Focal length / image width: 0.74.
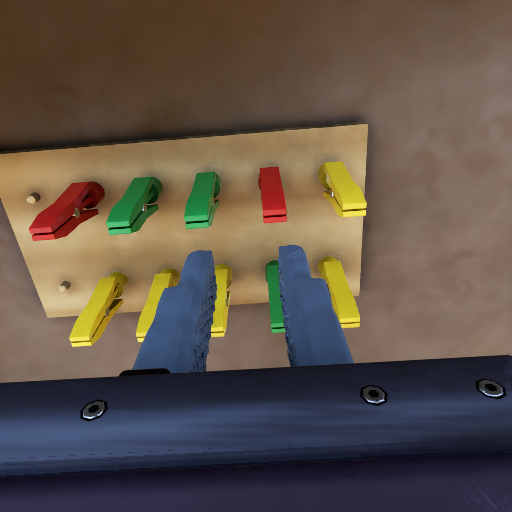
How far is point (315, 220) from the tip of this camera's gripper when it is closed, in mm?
121

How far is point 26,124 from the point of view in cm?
25.0

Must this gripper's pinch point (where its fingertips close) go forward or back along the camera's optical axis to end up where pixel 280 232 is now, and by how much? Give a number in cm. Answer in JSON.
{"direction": "forward", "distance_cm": 11.2}

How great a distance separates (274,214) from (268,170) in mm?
53

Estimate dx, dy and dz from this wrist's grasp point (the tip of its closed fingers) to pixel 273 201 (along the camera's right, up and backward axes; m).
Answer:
(0.013, 0.033, -0.033)

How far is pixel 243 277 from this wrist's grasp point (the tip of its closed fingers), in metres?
0.129

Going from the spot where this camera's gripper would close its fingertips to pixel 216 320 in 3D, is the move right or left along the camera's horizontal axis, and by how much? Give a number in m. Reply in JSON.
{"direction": "left", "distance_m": 0.020}

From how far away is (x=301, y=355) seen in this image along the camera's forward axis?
0.322 ft

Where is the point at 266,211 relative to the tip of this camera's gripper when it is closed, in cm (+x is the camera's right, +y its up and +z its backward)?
(0.9, 2.8, -2.8)

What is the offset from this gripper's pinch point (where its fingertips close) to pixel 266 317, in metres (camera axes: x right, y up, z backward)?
(0.013, -0.046, -0.157)

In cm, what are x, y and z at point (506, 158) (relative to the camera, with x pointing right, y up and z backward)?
(17.2, 6.7, -26.3)

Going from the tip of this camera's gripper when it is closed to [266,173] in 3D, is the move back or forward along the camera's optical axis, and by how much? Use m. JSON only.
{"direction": "forward", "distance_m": 0.068}

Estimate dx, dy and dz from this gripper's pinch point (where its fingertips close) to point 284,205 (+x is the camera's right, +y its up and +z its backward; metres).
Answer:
(0.018, 0.031, -0.030)

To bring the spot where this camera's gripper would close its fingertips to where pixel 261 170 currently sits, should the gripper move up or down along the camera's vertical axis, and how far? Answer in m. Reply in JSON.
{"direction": "up", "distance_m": 0.058}

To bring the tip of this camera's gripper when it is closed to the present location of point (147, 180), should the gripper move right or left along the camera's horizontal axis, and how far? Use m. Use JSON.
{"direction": "left", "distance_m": 0.063}

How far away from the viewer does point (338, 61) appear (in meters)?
0.235

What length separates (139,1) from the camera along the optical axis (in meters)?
0.221

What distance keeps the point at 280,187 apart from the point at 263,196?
1.7 cm

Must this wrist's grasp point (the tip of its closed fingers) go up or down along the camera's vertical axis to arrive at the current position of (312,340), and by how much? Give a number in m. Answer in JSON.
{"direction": "down", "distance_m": 0.017}
